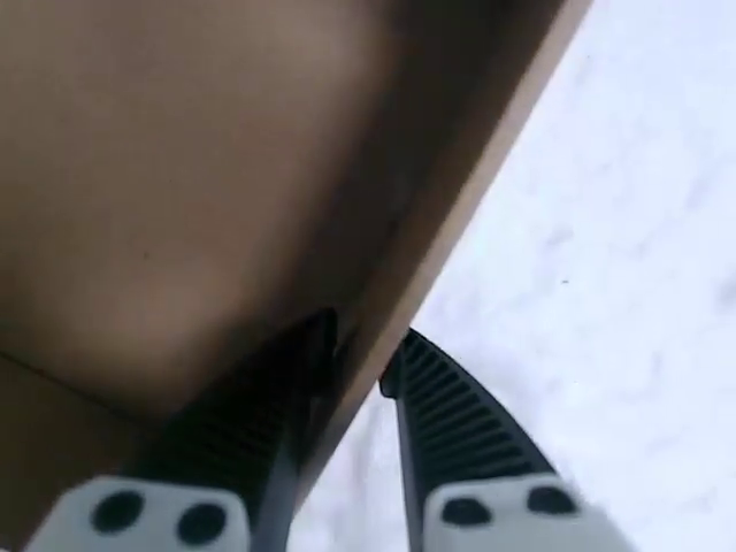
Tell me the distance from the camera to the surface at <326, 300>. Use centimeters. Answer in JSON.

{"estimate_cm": 16.4}

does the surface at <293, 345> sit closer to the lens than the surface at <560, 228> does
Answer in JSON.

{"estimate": true}

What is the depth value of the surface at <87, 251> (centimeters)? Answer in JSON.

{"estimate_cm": 15.9}

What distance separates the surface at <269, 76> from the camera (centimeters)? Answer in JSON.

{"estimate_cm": 15.1}

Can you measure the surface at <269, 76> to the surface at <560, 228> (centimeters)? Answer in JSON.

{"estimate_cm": 10.3}

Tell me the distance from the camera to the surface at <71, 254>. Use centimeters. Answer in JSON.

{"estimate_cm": 15.9}

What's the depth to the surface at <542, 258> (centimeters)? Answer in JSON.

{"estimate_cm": 17.1}

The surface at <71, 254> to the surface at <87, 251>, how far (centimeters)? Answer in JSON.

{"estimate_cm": 0.5}

